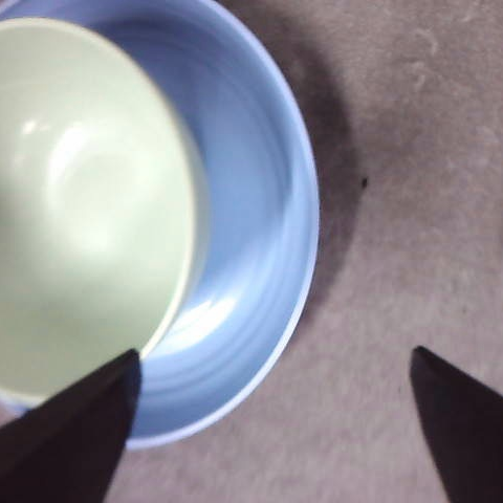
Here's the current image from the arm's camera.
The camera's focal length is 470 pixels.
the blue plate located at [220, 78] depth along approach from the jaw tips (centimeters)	10.6
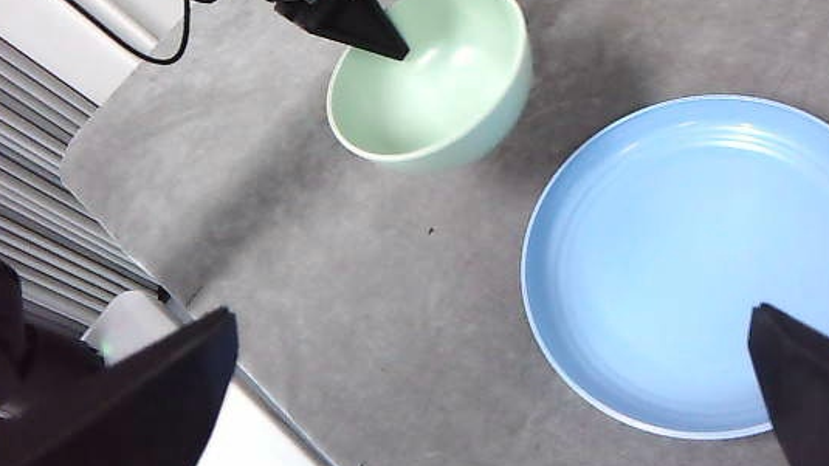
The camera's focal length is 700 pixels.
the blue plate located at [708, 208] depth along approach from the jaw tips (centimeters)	26.4
